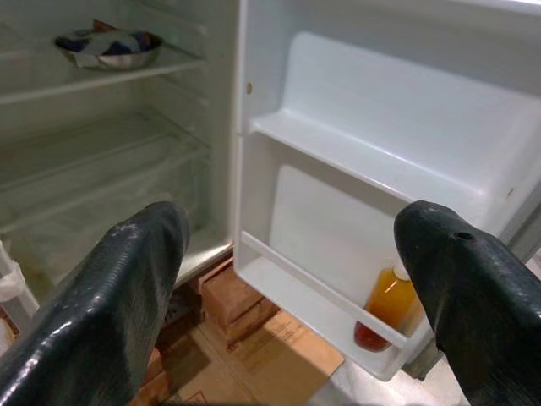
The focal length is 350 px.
Operator: ok so point 276,223 and point 88,266, which one is further away from the camera in this shot
Robot: Point 276,223.
Operator: Camera-wise, point 239,160 or point 365,125, which is closer?
Robot: Point 365,125.
Operator: Where along the depth axis is point 144,227, counting from the camera? Roughly is fine.
Robot: 8 centimeters.
Operator: depth of point 457,176
Roughly is fine.
Robot: 39 centimeters.
Operator: does point 237,262 exceed 30 centimeters in distance from the camera
True or false?
Robot: True.
Operator: How far apart, point to point, are point 276,223 and point 144,227? Roughly is fine.
Robot: 54 centimeters.
